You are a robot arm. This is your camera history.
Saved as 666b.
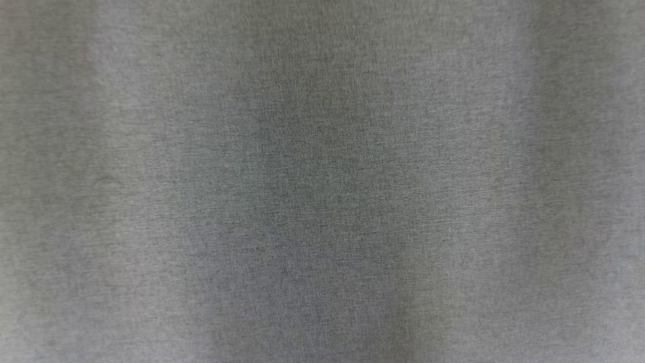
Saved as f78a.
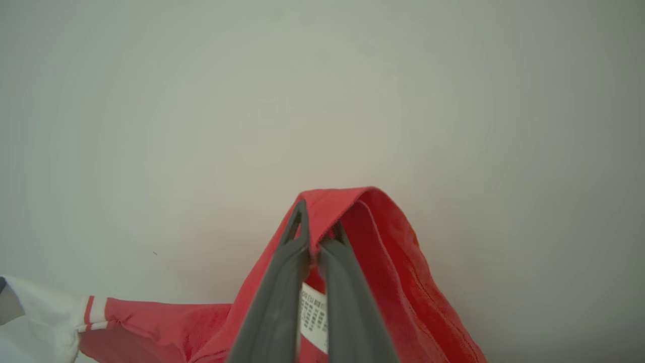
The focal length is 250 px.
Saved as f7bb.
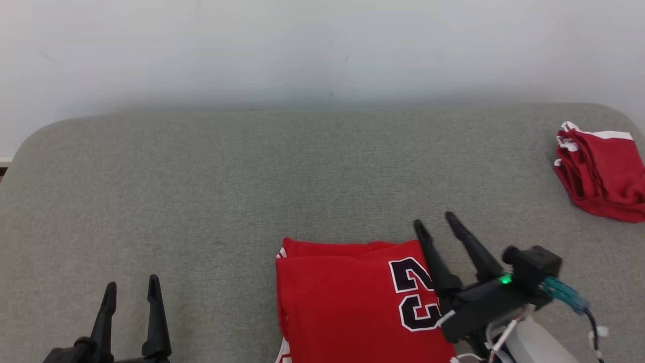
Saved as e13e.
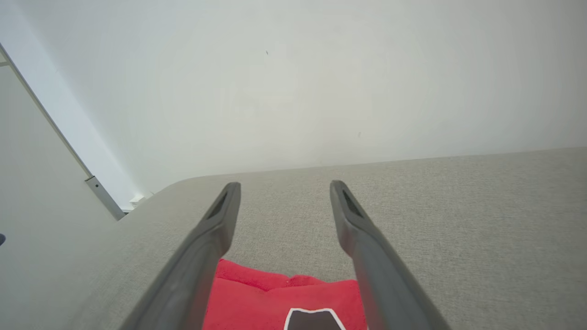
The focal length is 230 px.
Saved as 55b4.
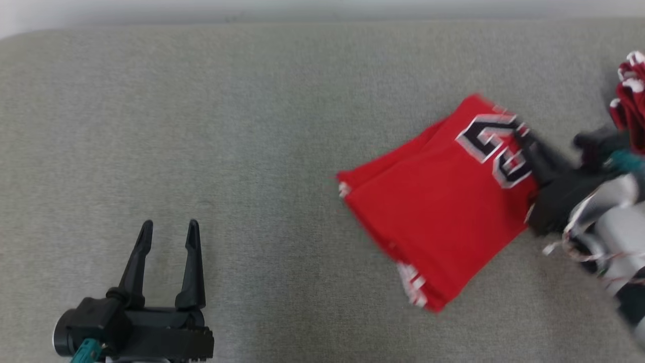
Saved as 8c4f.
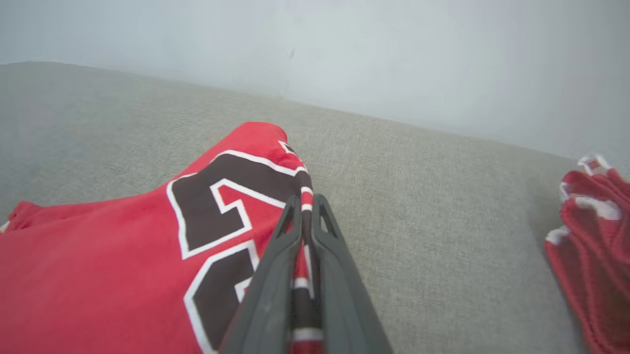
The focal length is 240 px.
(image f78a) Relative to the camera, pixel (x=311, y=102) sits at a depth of 25cm.
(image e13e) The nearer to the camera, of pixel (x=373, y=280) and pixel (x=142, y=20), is pixel (x=373, y=280).
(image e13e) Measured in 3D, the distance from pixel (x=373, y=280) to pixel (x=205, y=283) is 5cm.
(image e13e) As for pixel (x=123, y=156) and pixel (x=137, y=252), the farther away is pixel (x=123, y=156).
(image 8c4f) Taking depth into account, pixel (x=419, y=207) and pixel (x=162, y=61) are 60cm apart.
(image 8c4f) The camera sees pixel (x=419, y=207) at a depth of 20cm.
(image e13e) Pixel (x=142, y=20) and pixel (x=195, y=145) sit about 40cm from each other.
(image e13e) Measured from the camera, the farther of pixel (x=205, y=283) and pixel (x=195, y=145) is pixel (x=195, y=145).
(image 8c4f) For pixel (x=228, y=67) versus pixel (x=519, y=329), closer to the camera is pixel (x=519, y=329).
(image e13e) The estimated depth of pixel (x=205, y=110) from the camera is 73cm.
